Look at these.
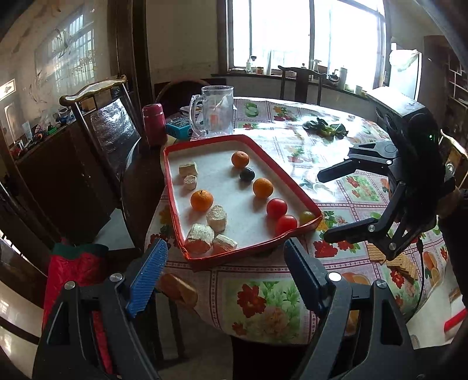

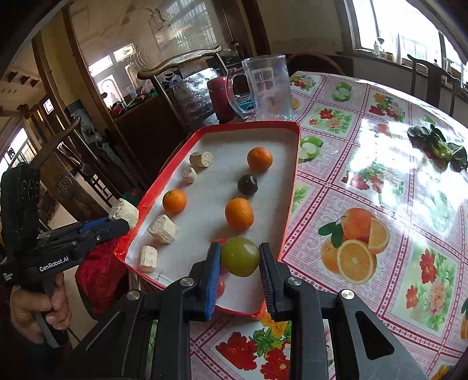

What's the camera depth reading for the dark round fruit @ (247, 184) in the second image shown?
22.3 centimetres

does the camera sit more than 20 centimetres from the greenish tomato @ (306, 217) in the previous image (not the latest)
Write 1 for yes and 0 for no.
1

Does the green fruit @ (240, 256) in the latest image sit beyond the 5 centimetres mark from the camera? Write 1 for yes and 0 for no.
1

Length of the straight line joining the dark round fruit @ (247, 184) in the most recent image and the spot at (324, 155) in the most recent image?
13.7 centimetres

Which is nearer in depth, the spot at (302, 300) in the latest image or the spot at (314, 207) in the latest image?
the spot at (302, 300) in the latest image

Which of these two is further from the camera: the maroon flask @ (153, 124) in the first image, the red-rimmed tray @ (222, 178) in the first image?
the maroon flask

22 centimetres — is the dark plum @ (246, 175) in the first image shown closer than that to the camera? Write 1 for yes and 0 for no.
0

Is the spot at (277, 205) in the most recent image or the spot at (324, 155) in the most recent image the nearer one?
the spot at (277, 205) in the most recent image

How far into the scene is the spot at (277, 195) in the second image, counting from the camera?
22.3 centimetres

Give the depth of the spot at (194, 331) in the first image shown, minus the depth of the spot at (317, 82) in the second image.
27.7 centimetres

